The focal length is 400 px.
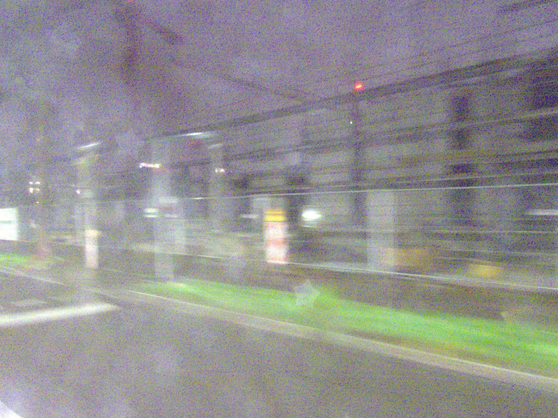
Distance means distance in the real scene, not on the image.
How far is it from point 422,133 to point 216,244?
1014 cm

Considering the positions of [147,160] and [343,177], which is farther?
[147,160]

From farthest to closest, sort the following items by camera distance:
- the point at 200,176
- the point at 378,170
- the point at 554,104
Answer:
the point at 200,176 > the point at 378,170 > the point at 554,104

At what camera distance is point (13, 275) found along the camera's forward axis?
1093cm

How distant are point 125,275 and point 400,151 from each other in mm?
13407

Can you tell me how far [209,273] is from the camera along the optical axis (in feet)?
31.9

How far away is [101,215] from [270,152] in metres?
18.7

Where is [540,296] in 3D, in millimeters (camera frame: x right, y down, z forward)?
(4504, 1464, 7222)

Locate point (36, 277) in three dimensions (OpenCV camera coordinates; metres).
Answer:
(-6.74, 1.86, 10.78)

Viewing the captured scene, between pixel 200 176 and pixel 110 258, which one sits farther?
pixel 200 176

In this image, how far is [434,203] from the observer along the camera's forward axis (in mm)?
17676

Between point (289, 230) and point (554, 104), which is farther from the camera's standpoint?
point (289, 230)

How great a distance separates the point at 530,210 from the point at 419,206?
663 centimetres

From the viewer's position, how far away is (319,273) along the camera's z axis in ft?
32.3

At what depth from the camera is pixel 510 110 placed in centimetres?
1524

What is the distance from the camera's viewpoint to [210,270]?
33.8 ft

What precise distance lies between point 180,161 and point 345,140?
451 inches

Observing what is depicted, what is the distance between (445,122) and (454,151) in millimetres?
1445

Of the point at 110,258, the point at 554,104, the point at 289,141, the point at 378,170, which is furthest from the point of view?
the point at 289,141

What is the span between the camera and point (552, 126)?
20113mm

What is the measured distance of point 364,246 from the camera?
1951cm

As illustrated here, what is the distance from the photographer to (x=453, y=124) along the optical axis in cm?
1677

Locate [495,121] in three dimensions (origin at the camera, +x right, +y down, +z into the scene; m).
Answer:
(8.86, -3.47, 17.22)
